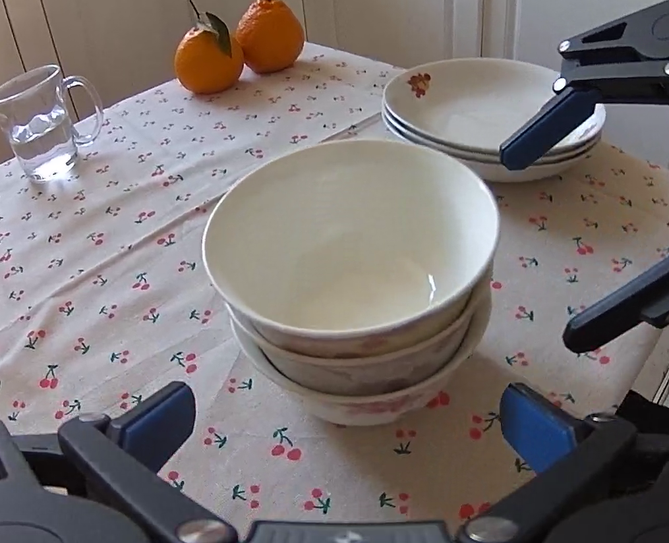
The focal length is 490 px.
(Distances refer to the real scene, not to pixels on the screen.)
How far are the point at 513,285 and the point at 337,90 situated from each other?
0.313m

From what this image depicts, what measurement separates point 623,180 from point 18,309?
466mm

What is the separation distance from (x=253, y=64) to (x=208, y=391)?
1.402 ft

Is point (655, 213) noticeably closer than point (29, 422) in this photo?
No

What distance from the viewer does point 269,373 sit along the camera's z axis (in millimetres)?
181

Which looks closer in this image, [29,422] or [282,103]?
[29,422]

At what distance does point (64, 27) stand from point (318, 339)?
1.173 metres

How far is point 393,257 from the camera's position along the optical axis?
8.69 inches

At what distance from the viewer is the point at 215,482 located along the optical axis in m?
0.202

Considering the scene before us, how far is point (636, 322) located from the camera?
0.133 m

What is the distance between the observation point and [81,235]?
0.346 meters

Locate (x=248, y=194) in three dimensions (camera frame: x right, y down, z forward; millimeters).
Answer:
(-37, -33, 204)

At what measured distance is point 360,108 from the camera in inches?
18.09

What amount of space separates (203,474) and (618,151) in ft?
1.330

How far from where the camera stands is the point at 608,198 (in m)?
0.327

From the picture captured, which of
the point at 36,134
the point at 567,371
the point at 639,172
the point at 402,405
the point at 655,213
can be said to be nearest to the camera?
the point at 402,405

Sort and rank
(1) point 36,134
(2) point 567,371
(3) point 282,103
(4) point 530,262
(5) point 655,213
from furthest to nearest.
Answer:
1. (3) point 282,103
2. (1) point 36,134
3. (5) point 655,213
4. (4) point 530,262
5. (2) point 567,371

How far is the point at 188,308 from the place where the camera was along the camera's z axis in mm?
282

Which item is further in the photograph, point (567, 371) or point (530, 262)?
point (530, 262)

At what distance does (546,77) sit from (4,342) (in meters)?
0.483

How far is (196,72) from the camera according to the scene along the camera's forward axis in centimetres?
49.1

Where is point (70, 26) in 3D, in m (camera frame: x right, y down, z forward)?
(-0.630, -0.580, 0.938)

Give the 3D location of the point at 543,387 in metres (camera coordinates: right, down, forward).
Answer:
(0.102, 0.057, 0.220)
